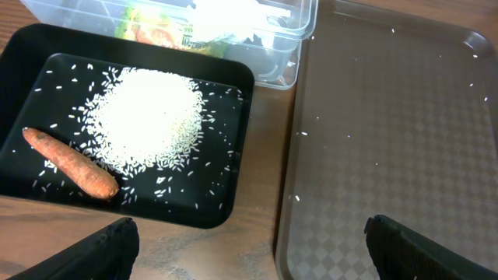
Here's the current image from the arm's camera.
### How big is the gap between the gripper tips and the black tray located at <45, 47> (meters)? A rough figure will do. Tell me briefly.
That's about 0.36 meters.

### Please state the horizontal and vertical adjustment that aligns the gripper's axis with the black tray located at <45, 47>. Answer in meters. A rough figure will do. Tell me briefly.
Move 0.25 meters to the left and 0.04 meters up.

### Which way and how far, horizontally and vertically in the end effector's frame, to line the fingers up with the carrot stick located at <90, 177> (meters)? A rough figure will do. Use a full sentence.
The gripper should go 0.16 meters to the left and 0.07 meters down.

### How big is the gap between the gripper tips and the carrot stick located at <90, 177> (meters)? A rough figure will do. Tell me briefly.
That's about 0.22 meters.

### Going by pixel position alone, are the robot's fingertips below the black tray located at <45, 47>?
Yes.

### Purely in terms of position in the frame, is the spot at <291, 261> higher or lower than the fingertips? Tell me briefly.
The spot at <291, 261> is lower in the frame.

